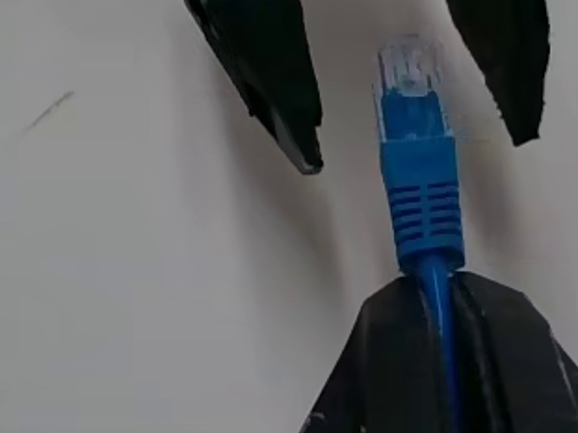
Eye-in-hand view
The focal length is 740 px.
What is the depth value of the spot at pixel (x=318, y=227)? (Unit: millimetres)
About 182 mm.

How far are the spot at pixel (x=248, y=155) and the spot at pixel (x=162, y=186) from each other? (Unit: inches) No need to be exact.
About 1 in.

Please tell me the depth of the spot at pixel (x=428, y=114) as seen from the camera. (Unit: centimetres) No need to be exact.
About 11 cm.

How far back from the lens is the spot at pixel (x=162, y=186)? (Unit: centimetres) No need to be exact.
About 19 cm.

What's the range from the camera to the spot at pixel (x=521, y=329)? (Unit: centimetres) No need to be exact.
About 7 cm.

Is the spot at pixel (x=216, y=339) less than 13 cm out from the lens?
No.

